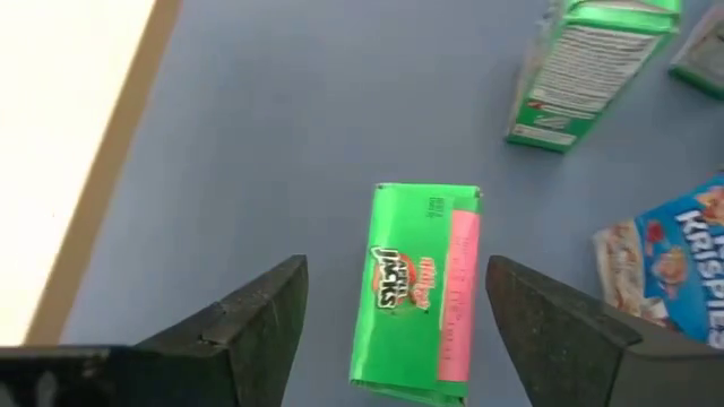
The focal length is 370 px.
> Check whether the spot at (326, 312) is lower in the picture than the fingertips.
Yes.
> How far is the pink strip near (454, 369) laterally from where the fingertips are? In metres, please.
Right 0.018 metres.
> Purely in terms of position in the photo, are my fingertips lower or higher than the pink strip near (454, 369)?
Higher.
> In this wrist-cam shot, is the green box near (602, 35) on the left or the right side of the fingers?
Right.
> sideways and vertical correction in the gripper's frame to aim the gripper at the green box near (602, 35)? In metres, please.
Right 0.083 metres and up 0.070 metres.
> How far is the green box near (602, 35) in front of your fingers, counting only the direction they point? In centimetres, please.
Approximately 6.1 centimetres.
